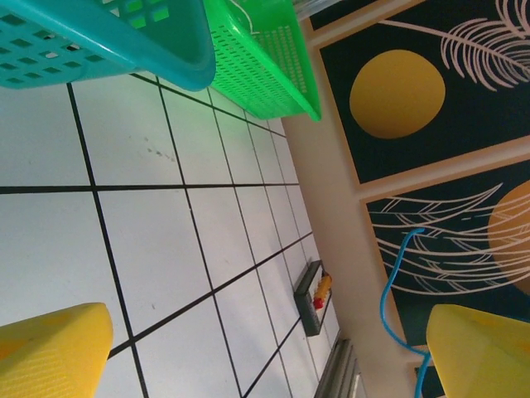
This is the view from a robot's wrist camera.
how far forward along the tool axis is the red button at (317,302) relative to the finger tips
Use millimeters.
306

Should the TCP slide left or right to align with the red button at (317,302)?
right

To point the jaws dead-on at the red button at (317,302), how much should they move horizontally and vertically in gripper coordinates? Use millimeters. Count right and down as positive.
[79, 284]

